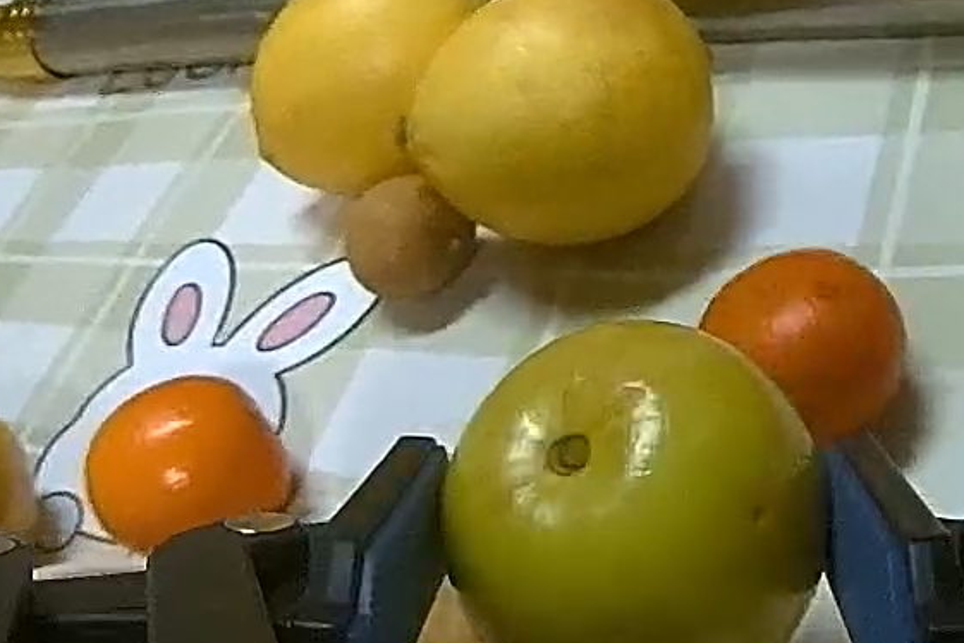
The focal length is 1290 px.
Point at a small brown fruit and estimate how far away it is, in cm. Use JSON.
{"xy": [402, 239], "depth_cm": 26.6}
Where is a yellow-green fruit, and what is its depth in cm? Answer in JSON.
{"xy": [346, 54], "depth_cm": 27.9}
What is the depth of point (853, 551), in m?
0.125
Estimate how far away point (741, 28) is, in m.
0.297
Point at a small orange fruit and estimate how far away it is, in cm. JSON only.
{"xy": [813, 317], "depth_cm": 20.2}
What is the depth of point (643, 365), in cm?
13.7
